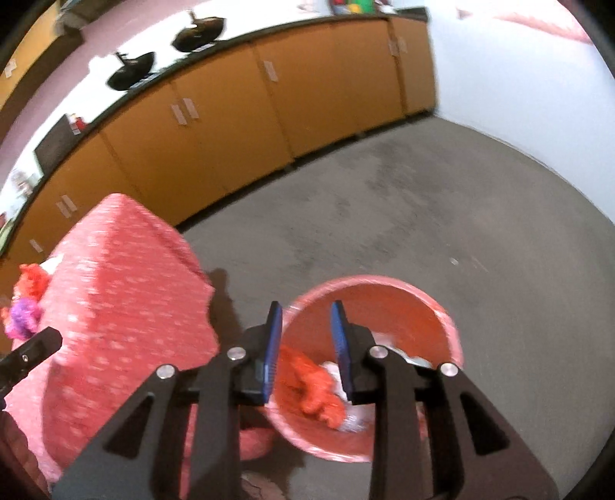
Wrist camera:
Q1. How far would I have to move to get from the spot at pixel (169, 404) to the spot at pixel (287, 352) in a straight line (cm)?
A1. The distance is about 31.3 cm.

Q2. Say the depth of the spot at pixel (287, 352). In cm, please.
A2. The spot at pixel (287, 352) sits about 34.6 cm away.

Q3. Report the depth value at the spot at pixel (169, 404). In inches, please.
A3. Around 2.1 in.

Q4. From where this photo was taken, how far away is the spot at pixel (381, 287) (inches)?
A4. 13.7 in.

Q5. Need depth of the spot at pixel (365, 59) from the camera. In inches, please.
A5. Depth: 35.8 in.

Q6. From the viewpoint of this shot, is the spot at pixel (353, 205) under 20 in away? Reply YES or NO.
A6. NO

